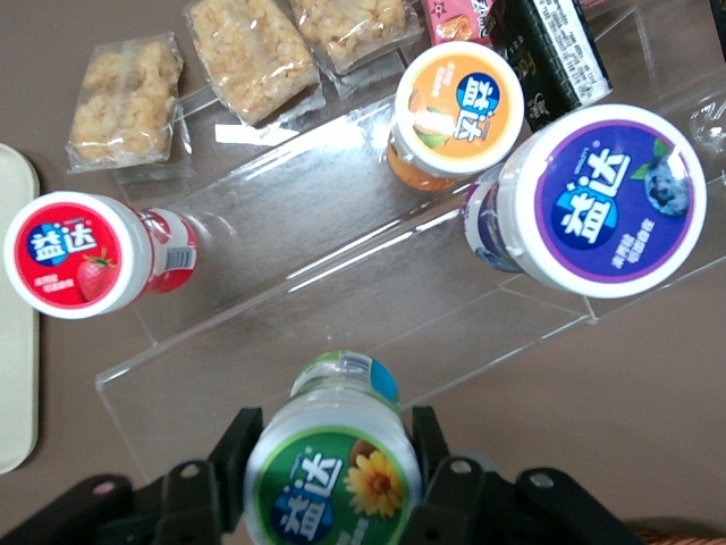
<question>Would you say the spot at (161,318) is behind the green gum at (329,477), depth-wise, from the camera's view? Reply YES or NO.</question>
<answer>YES.</answer>
